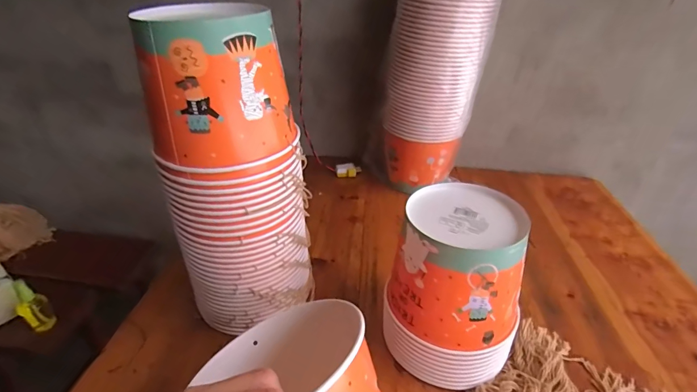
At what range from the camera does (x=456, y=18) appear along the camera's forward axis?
60.4 cm

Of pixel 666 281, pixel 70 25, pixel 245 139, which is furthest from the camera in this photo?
pixel 70 25

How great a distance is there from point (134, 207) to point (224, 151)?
3.355 ft

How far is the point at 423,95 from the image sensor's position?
2.213 feet

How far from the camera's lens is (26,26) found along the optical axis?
871 mm

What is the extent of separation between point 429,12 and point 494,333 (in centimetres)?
49.7

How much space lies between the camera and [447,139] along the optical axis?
0.729 meters

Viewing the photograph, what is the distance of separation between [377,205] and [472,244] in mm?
400

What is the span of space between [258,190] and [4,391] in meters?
0.776

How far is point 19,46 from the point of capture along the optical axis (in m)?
0.888

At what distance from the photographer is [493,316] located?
0.392 meters

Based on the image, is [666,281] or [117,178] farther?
[117,178]

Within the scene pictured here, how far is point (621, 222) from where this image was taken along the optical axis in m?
0.733

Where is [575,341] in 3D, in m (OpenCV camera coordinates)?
(0.305, 0.195, 0.495)

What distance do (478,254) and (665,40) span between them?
716 mm

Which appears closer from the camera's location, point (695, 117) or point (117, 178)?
point (695, 117)

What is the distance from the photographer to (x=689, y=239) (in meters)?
0.927

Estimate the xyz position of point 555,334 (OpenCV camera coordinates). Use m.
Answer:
(0.282, 0.188, 0.501)

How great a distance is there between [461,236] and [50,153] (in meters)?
1.201

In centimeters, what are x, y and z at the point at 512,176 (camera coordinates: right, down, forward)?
(39.0, -4.5, 87.5)

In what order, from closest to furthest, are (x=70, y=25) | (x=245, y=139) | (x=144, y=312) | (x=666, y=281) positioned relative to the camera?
(x=245, y=139) < (x=144, y=312) < (x=666, y=281) < (x=70, y=25)

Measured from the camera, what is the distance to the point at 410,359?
1.518 ft

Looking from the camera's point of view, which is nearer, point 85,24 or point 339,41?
point 339,41
